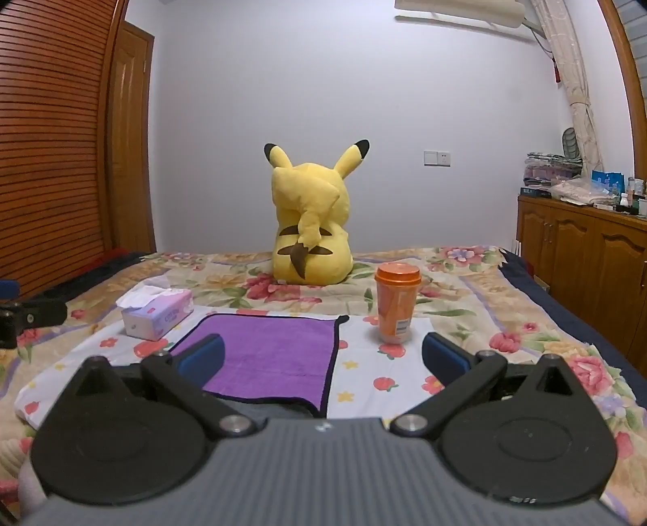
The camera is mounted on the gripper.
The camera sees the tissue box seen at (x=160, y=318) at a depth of 52.0 cm.
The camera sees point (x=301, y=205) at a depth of 80.0 cm.
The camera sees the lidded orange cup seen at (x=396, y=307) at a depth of 49.4 cm.
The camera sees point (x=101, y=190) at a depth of 88.5 cm.
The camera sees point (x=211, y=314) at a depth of 63.2 cm.
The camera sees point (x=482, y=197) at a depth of 169.8 cm.
